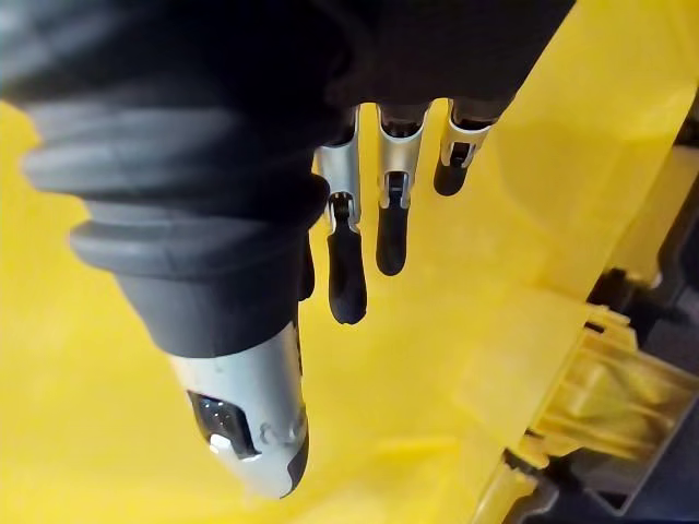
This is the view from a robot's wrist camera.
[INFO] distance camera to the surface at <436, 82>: 6.3 cm
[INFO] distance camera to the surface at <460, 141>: 12.6 cm
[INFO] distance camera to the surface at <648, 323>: 18.6 cm
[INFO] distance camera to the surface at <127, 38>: 3.6 cm
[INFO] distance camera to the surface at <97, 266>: 5.1 cm
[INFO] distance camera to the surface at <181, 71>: 3.9 cm
